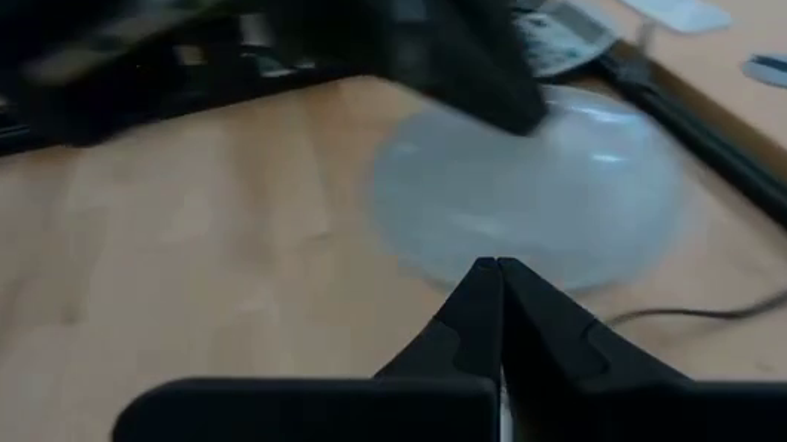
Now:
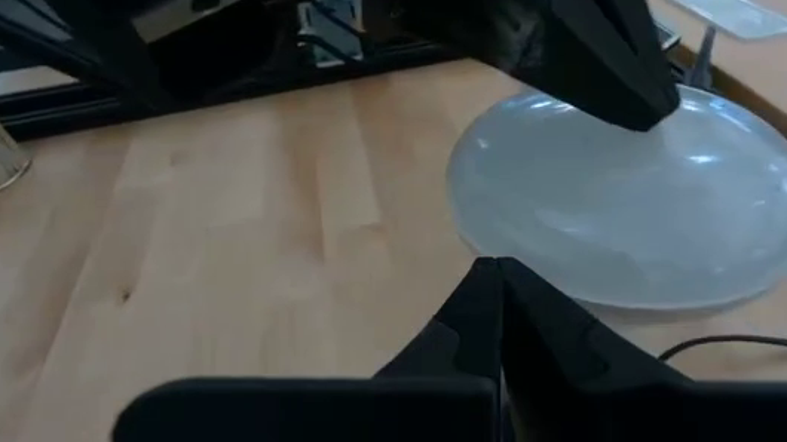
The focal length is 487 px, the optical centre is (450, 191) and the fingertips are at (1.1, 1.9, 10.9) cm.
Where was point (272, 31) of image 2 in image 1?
[177, 66]
